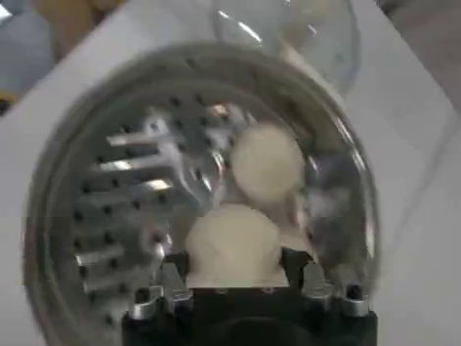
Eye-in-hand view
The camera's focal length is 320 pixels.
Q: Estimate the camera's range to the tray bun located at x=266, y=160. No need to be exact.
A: About 30 centimeters
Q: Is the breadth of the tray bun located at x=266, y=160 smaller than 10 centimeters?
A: Yes
